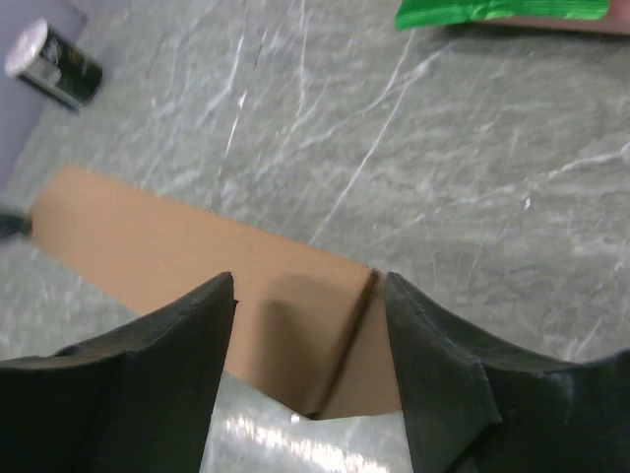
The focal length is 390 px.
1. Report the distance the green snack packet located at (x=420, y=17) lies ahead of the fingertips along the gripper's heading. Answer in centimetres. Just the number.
31.8
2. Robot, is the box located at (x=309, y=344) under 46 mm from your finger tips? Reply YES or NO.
YES
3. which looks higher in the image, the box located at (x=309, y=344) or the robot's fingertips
the robot's fingertips
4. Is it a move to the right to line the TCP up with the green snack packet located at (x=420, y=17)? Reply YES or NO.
YES
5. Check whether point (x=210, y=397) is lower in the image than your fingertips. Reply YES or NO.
YES
